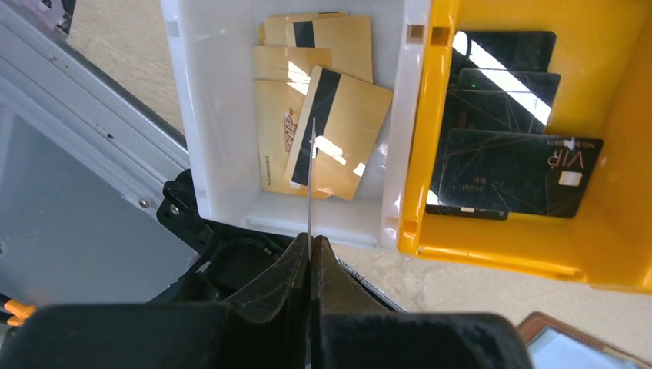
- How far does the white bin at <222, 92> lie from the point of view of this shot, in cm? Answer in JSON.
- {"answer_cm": 19.4}
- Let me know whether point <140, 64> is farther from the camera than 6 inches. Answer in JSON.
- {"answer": true}
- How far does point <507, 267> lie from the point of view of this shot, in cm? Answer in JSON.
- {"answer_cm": 20.6}
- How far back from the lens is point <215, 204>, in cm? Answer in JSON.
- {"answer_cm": 20.7}
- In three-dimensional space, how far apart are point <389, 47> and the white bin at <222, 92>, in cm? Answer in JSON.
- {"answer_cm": 10.5}
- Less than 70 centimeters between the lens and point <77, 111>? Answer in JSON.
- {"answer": true}
